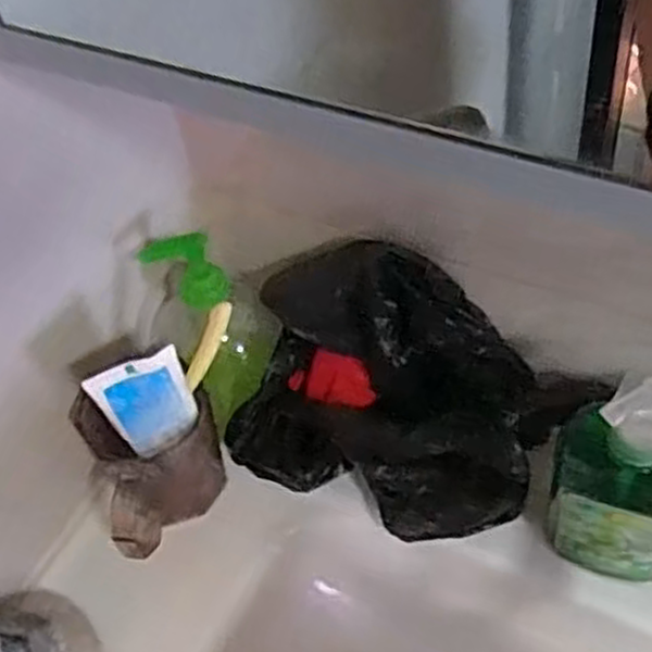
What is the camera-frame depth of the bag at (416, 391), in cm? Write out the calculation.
Opposite edges: (259, 294), (528, 482)
Actual size across the line of sight ≈ 21.3 cm
Size in pixels = √((528 - 259)² + (482 - 294)²) = 328 px
Focal length ≈ 860 px
Depth = focal length · actual size / size in pixels = 860 · 21.3 / 328 = 55.8 cm
